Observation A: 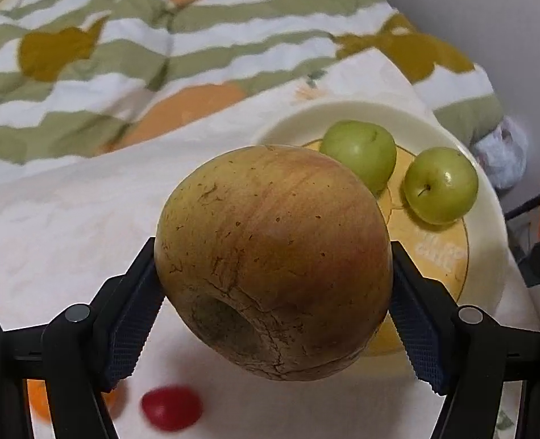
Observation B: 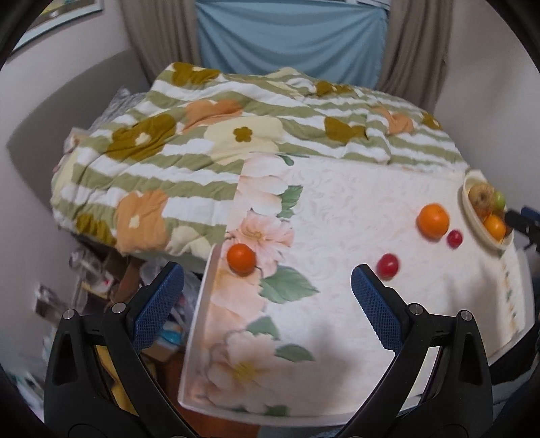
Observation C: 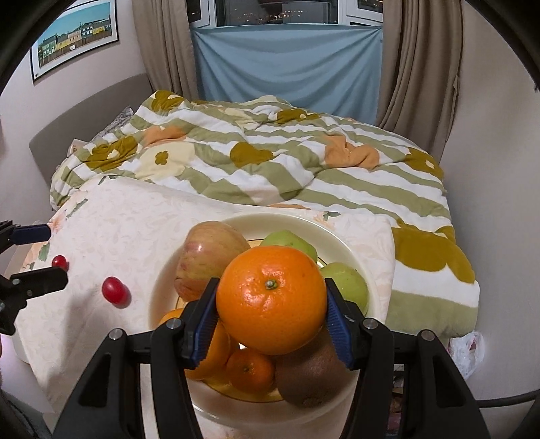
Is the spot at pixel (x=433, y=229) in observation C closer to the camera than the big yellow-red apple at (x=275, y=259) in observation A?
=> No.
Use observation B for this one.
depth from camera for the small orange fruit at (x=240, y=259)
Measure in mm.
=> 231 mm.
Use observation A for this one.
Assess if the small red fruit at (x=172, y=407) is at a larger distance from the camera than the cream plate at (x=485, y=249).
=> No.
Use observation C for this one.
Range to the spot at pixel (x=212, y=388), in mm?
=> 126 mm.
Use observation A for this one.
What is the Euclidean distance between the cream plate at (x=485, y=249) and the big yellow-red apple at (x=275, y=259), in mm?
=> 214 mm.
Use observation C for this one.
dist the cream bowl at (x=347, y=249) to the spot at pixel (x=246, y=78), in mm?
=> 1512 mm.
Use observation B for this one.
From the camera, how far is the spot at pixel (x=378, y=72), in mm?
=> 1134 mm.
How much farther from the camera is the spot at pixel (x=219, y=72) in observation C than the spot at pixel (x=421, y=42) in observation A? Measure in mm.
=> 735 mm.
